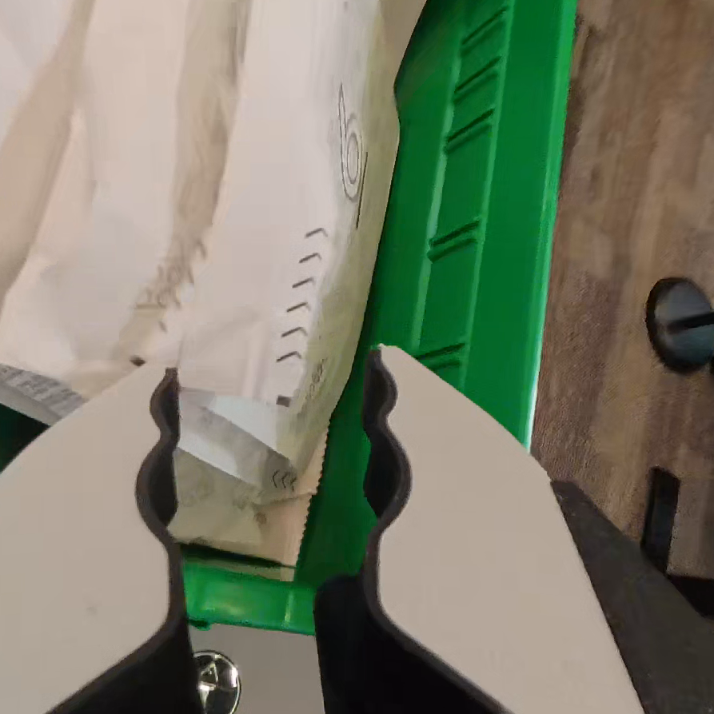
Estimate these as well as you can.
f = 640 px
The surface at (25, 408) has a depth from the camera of 149 mm.
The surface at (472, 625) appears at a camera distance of 72 mm.
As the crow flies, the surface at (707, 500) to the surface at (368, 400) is 1809 mm.
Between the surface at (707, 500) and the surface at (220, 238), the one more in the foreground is the surface at (220, 238).
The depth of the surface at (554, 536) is 86 mm.
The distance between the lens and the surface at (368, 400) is 124 mm.
